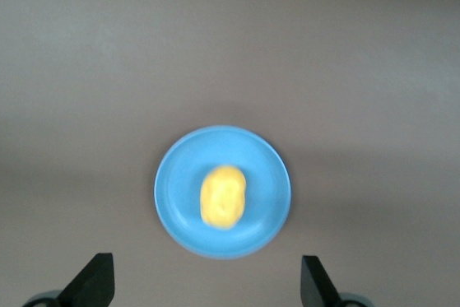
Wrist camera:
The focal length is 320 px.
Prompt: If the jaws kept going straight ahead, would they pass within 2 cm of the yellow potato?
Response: nope

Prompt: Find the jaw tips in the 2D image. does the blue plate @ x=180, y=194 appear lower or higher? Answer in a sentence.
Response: The blue plate @ x=180, y=194 is higher in the 2D image.

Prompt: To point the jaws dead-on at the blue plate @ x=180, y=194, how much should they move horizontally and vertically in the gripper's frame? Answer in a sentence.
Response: The gripper should go 6.3 cm to the left and 4.9 cm down.

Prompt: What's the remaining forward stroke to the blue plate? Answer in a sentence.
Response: Depth-wise, along the approach, the blue plate lies in front of the fingers by 31.2 cm.

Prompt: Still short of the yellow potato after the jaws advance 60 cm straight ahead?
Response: nope

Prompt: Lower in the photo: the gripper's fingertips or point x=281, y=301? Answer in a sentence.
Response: Point x=281, y=301 is lower in the photo.

